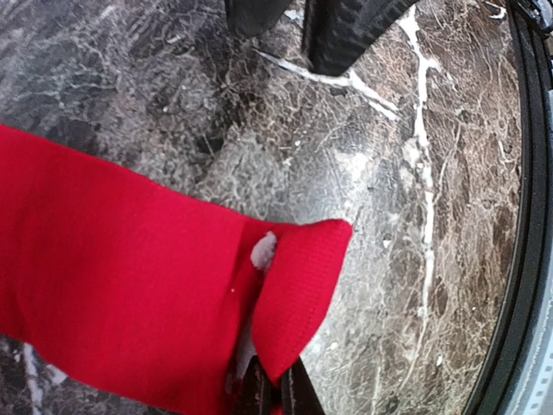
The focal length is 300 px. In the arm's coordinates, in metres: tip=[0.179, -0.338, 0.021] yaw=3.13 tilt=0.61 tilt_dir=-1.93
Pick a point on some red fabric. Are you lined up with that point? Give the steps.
Red fabric: at (131, 281)
Going straight down, the gripper lands at: (267, 352)
Gap right in the picture ≈ -0.047 m
Gap up in the picture ≈ 0.027 m
Picture right, in the arm's axes = (cos(yaw), sin(yaw)) = (cos(3.13), sin(3.13)) = (-1.000, 0.012)
Picture up, in the arm's axes = (-sin(yaw), cos(yaw)) = (-0.012, -1.000)
Move = gap right · picture right + gap up · picture up = -0.047 · (-1.000, 0.012) + 0.027 · (-0.012, -1.000) = (0.047, -0.028) m
New position = tip + move = (0.179, -0.338) + (0.047, -0.028) = (0.226, -0.366) m
Length of the move = √(0.047² + (-0.028)²) = 0.055 m
Lined up (within 0.02 m)? 0.055 ≥ 0.02, so no
